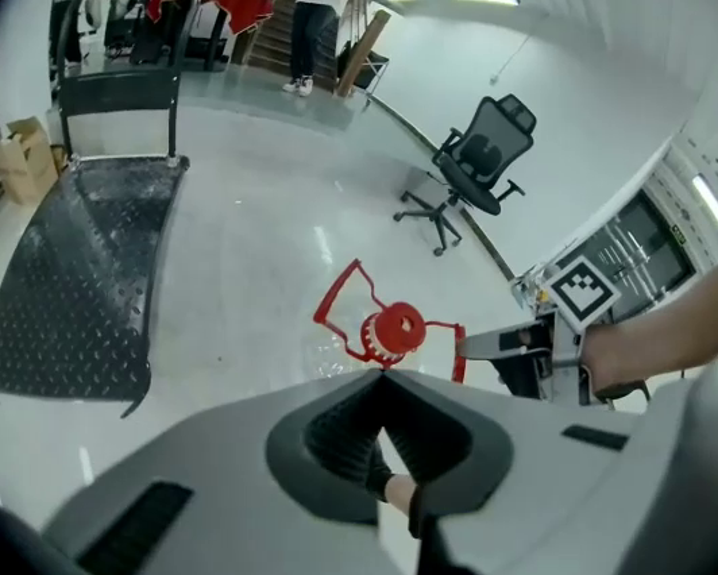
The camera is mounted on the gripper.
Can you tell how far the spot at [464, 242] is from the camera? [m]
Answer: About 1.8 metres.
how far between the spot at [409, 251] and the spot at [505, 316]
[m]
Answer: About 1.0 metres.
What distance is the spot at [429, 232] from the camera at? [m]
Answer: About 1.5 metres.
